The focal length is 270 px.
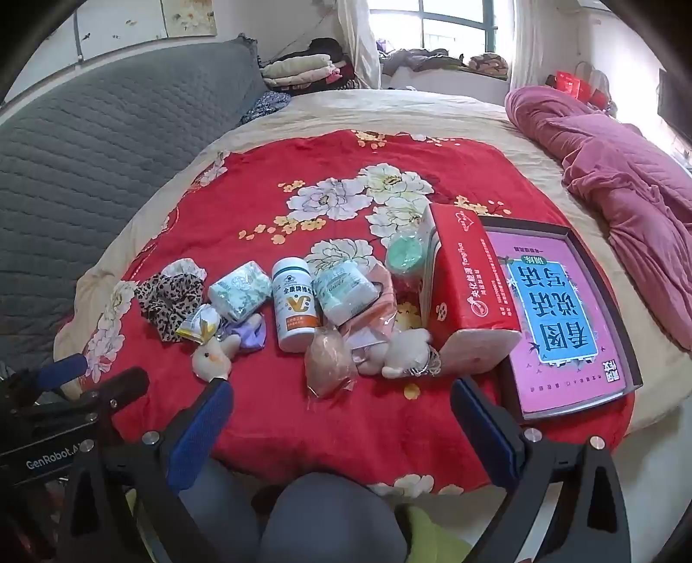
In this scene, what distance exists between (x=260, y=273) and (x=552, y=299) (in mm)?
396

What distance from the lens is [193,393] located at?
251mm

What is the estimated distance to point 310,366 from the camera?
0.229 metres

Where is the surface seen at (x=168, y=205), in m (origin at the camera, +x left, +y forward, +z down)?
(0.469, 0.564, -0.260)

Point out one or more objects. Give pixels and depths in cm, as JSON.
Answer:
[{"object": "book", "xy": [562, 312], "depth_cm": 26.8}, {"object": "red box", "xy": [467, 277], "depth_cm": 21.9}]

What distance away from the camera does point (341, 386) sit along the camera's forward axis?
22.7cm

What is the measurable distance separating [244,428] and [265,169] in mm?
580

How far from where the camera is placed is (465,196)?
1.470 feet

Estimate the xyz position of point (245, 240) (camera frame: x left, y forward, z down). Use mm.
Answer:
(162, 411, -103)

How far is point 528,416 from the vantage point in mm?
191

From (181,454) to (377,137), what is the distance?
0.764 metres

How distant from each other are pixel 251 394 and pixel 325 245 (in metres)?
0.230

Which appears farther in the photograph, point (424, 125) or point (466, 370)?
point (424, 125)

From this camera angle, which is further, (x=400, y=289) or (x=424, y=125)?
(x=424, y=125)

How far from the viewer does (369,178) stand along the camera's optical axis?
500mm

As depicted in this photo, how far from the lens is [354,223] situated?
1.321 ft

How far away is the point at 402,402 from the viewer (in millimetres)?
225

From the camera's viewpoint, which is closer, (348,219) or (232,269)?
(232,269)
